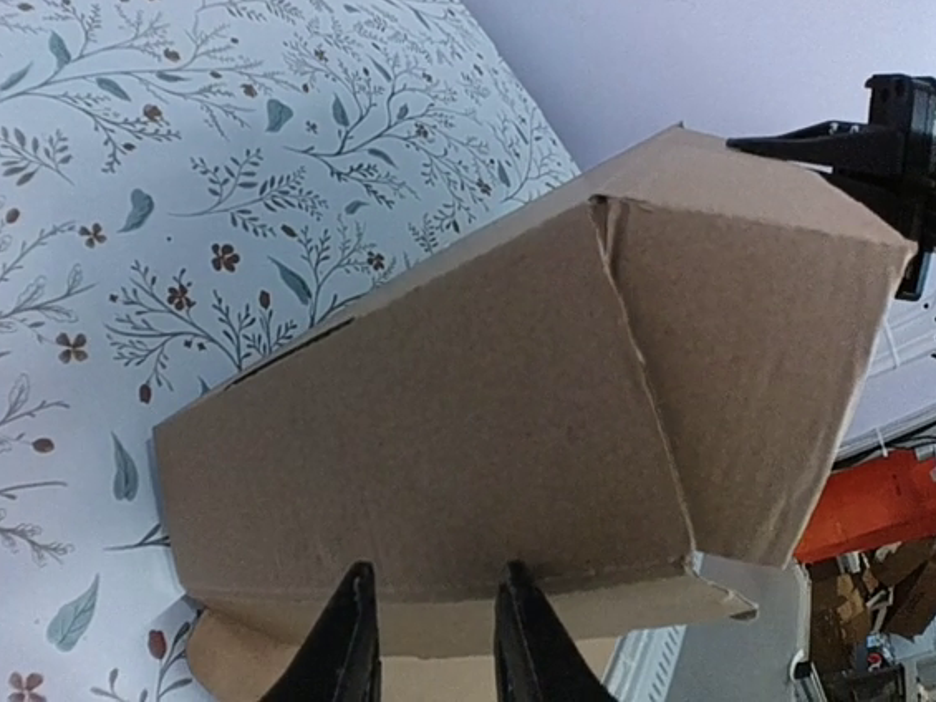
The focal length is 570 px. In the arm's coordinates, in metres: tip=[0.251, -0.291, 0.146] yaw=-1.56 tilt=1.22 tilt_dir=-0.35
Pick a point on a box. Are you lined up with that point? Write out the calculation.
Box: pixel (602, 391)
Spot straight below the gripper: (172, 601)
Error right in the image ≈ 0.002 m
Error up in the image ≈ 0.028 m
Image right, in the arm's axes = (cos(yaw), sin(yaw)) = (cos(-1.56), sin(-1.56)) = (0.011, -1.000)
Image up, in the arm's axes = (-sin(yaw), cos(yaw)) = (1.000, 0.011)
Move = error right × image right + error up × image up = 0.002 × (0.011, -1.000) + 0.028 × (1.000, 0.011) = (0.028, -0.002) m
New position = tip + move = (0.251, -0.291) + (0.028, -0.002) = (0.279, -0.293) m
Length of the move = √(0.028² + (-0.002)²) = 0.028 m
Lined up (within 0.02 m)? 0.028 ≥ 0.02, so no
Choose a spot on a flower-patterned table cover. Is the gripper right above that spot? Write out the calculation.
Flower-patterned table cover: pixel (201, 121)
Spot straight below the gripper: (172, 601)
Error right in the image ≈ -0.050 m, ignoring height (the point only appears right of the landing spot because of the viewpoint)
Error up in the image ≈ 0.242 m
Image right, in the arm's axes = (cos(yaw), sin(yaw)) = (cos(-1.56), sin(-1.56)) = (0.011, -1.000)
Image up, in the arm's axes = (-sin(yaw), cos(yaw)) = (1.000, 0.011)
Move = error right × image right + error up × image up = -0.050 × (0.011, -1.000) + 0.242 × (1.000, 0.011) = (0.241, 0.053) m
New position = tip + move = (0.251, -0.291) + (0.241, 0.053) = (0.492, -0.238) m
Length of the move = √(0.241² + 0.053²) = 0.247 m
Lined up (within 0.02 m)? 0.247 ≥ 0.02, so no
